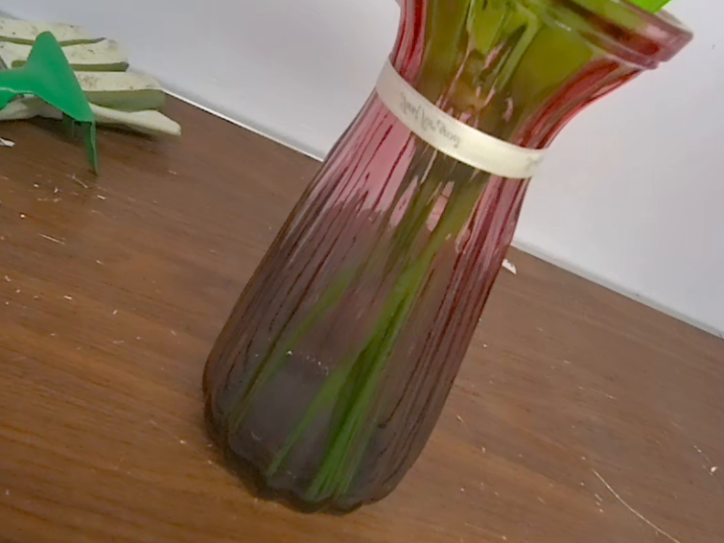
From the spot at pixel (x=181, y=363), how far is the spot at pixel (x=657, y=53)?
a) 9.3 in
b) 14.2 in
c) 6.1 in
a)
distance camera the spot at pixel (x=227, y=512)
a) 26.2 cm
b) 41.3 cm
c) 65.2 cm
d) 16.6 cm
a)
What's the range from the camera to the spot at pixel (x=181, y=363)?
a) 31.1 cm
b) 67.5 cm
a)
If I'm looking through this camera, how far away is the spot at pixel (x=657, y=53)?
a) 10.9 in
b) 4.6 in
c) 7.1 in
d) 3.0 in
c)
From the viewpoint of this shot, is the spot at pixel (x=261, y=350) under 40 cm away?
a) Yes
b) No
a)
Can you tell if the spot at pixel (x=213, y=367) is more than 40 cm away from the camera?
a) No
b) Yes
a)
